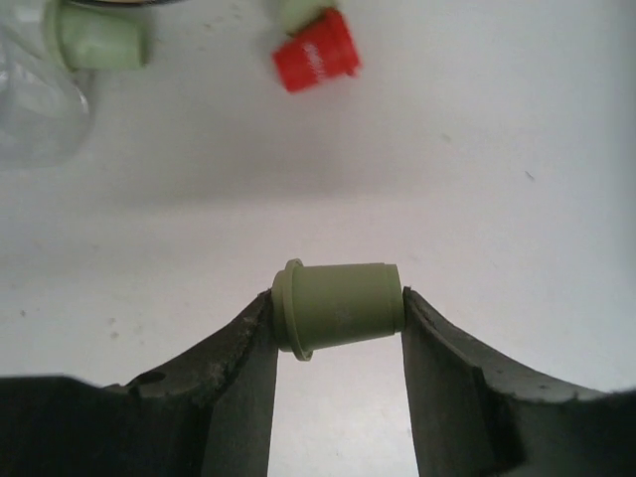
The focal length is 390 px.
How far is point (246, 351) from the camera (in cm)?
8.9
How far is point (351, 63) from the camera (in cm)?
20.7
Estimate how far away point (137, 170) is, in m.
0.224
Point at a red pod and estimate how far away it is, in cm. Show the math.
Position in the image: (319, 55)
Endpoints: (277, 65), (351, 38)
Apparent span = √((351 - 277)² + (65 - 38)²) = 79 px
Real span ≈ 4.1 cm
Distance = focal length · real span / apparent span = 390 · 4.1 / 79 = 20.2 cm
